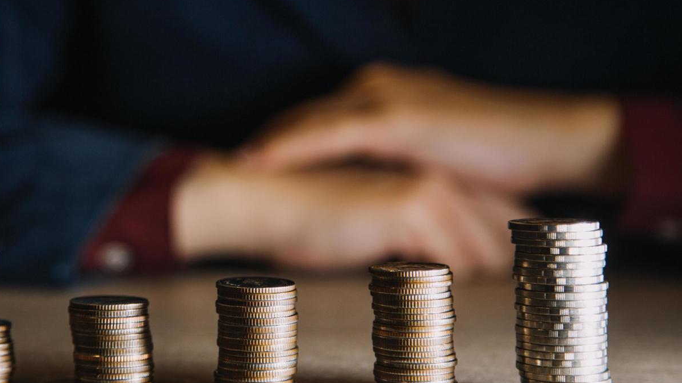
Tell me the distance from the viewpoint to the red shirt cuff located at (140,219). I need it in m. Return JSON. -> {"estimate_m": 0.623}
